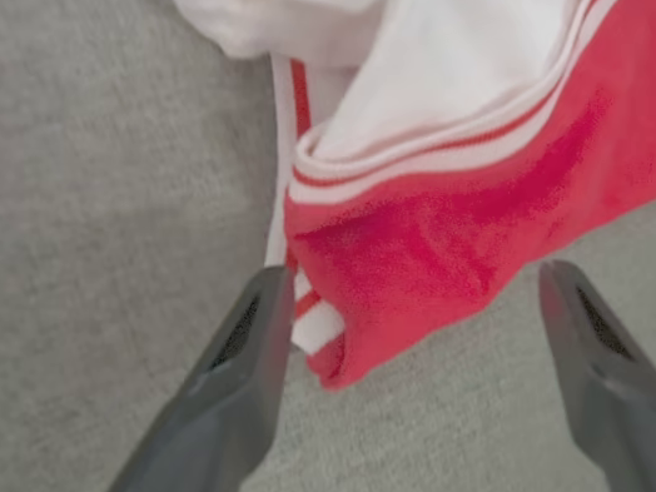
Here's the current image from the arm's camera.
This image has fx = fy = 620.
Of the two, the surface at (351, 440) and the surface at (316, 190), the one nearest the camera is the surface at (316, 190).
The distance from the camera to the surface at (129, 217) is 14.3 centimetres.
Seen from the camera, the surface at (480, 373) lies at a depth of 18.3 centimetres.
Comparing the surface at (634, 244) and the surface at (389, 450), the smaller distance from the camera belongs to the surface at (389, 450).
The estimated distance from the surface at (351, 440) to the surface at (480, 373) is 4.3 centimetres.
